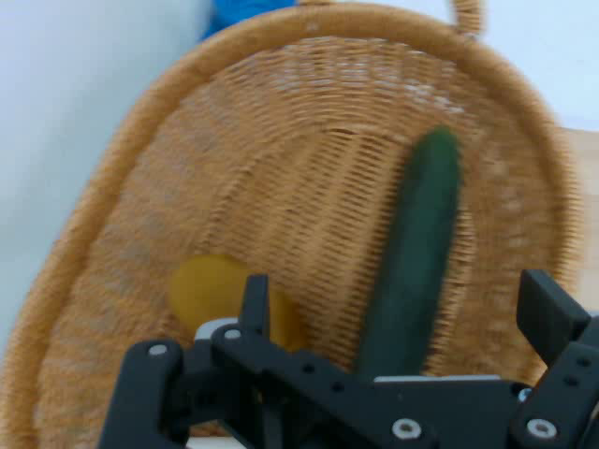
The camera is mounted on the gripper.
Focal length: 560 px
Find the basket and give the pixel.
(281, 167)
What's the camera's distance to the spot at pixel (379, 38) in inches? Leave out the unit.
13.4
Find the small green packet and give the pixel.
Not in frame.
